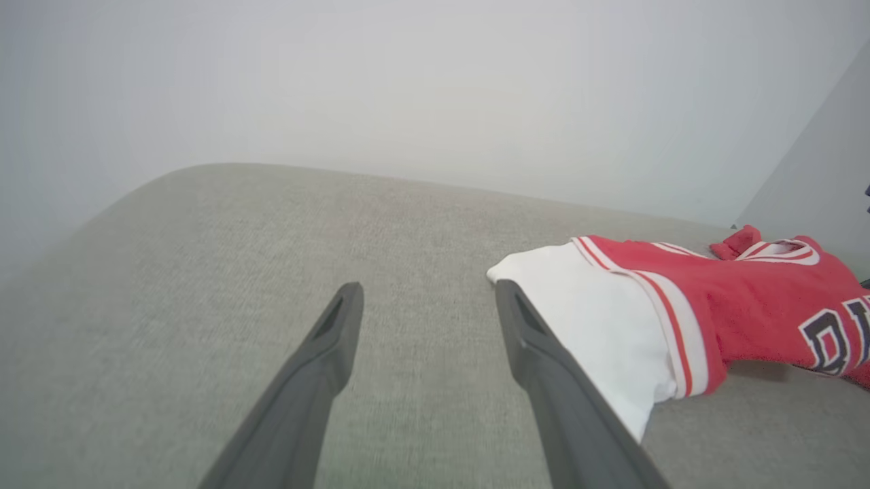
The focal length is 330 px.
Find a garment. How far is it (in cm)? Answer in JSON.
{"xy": [593, 304], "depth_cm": 21.1}
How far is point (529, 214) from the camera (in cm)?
34.4
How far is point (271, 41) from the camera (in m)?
0.475
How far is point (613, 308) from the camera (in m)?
0.204
